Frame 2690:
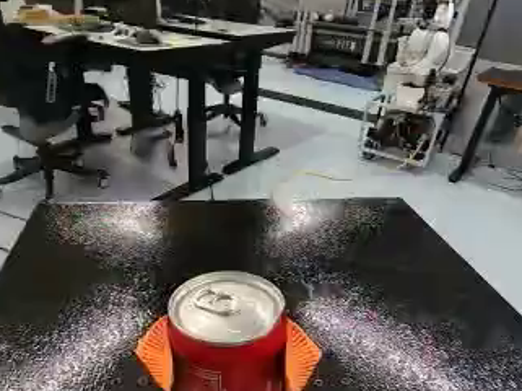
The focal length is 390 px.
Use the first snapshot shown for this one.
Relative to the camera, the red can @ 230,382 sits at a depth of sixteen centimetres.
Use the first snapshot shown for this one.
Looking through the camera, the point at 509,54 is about two hundred ninety-nine centimetres away.
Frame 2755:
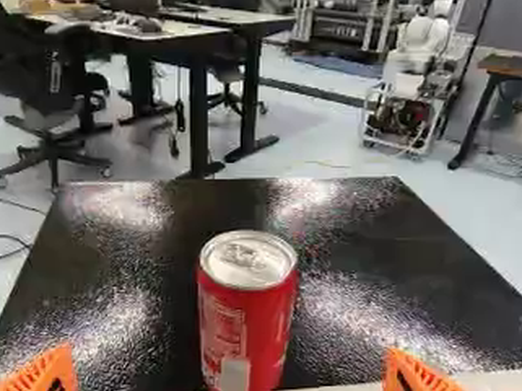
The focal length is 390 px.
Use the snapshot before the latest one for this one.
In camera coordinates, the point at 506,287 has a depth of one hundred seventy-eight centimetres.
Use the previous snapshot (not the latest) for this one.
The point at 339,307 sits thirty-four centimetres from the camera.
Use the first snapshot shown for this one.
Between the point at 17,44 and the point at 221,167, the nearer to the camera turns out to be the point at 17,44.
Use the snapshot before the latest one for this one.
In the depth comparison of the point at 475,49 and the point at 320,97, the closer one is the point at 475,49.
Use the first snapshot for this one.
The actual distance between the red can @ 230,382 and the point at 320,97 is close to four hundred fifty-seven centimetres.
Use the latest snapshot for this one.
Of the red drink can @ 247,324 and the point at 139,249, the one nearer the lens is the red drink can @ 247,324.
